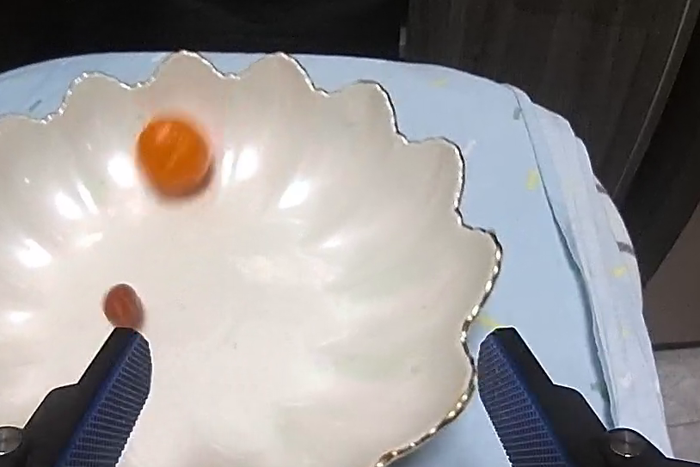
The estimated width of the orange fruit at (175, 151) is 1.7 inches.
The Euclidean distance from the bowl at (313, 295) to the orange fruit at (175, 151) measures 4.4 inches.
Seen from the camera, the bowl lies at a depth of 10.3 inches.
